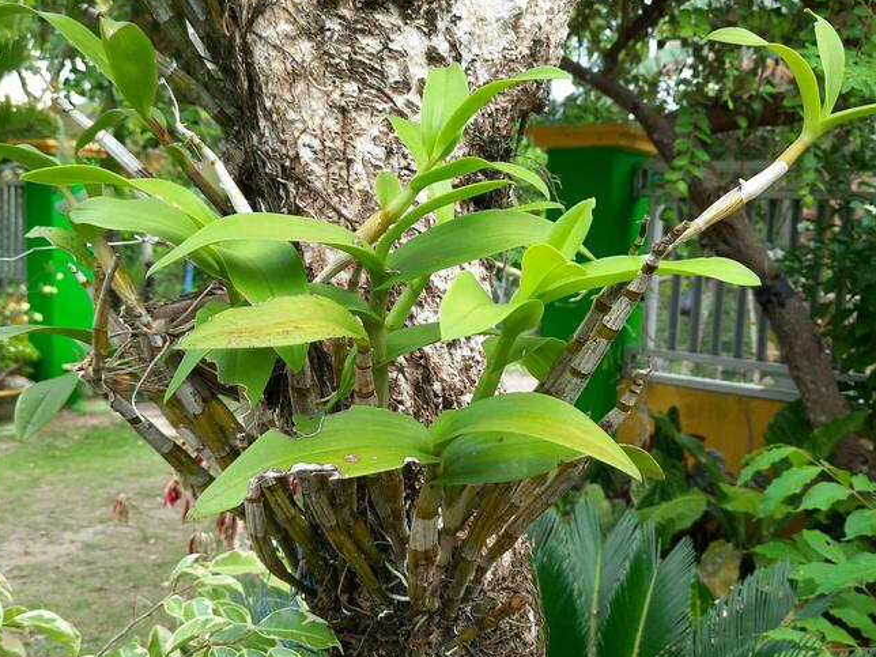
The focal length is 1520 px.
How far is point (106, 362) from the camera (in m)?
1.335
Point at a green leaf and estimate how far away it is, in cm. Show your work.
Location: (325, 448)
Opposite edges: (200, 494), (423, 429)
Span in the image = sqrt((423 - 200)^2 + (494 - 429)^2) = 232 px
Physical span: about 18.7 cm
Distance from the camera = focal length * physical span / span in the image = 1520 * 18.7 / 232 = 122.5 cm
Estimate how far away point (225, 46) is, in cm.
144.6
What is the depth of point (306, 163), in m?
1.413
